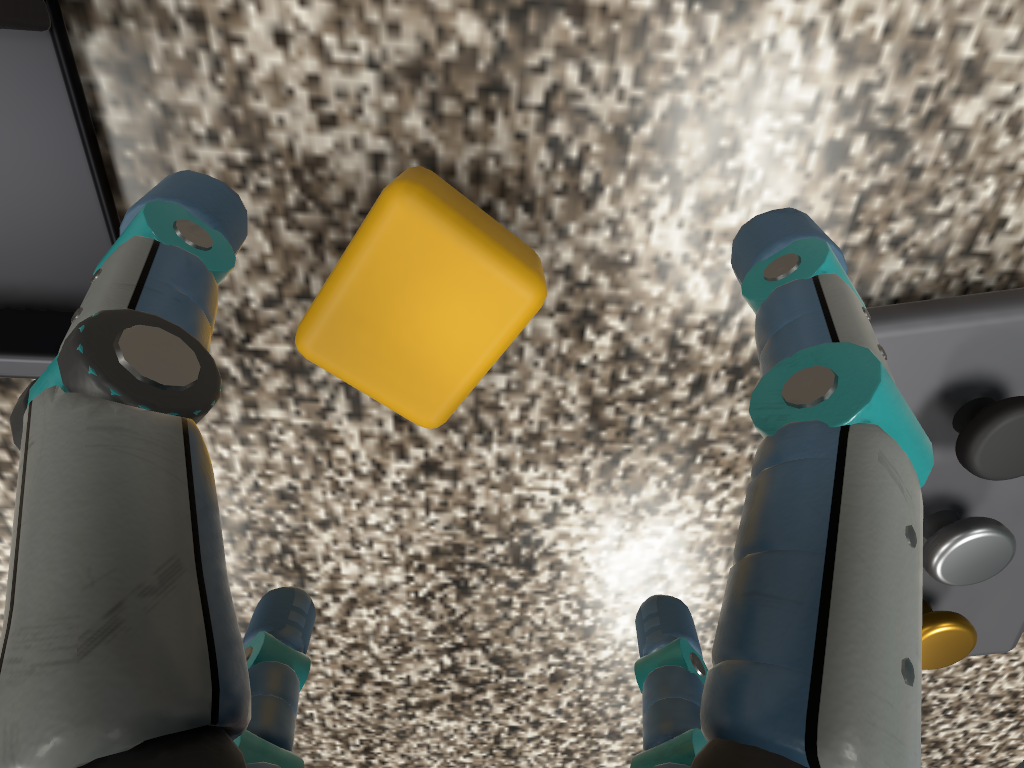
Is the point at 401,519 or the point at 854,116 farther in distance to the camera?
the point at 401,519

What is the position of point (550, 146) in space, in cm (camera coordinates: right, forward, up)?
(1.3, 18.7, 8.2)

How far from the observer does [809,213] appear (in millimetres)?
199

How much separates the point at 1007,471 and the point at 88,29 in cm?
35.6

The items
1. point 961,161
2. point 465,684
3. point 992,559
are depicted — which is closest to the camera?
point 961,161

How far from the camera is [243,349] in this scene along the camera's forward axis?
221 millimetres

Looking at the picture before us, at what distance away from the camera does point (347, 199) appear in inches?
7.63

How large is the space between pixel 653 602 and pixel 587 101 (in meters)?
0.158

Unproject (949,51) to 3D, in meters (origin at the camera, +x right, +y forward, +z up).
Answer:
(0.142, 0.176, 0.108)

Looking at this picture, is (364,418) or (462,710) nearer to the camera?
(364,418)

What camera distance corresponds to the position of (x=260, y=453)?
9.67 inches

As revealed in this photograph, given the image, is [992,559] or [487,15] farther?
[992,559]

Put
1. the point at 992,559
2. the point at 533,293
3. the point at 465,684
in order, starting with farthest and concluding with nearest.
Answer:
1. the point at 465,684
2. the point at 992,559
3. the point at 533,293

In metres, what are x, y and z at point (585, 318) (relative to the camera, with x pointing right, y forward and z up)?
(0.030, 0.217, 0.026)

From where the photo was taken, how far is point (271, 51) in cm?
17.2

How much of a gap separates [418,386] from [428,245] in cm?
4.8

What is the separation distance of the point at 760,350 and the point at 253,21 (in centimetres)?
18.3

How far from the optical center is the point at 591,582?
290 mm

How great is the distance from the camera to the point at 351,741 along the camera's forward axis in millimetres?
357

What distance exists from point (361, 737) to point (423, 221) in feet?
1.153

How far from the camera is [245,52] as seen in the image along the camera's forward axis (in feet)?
0.564

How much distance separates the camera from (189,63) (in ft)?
0.567

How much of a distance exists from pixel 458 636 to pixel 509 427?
145mm
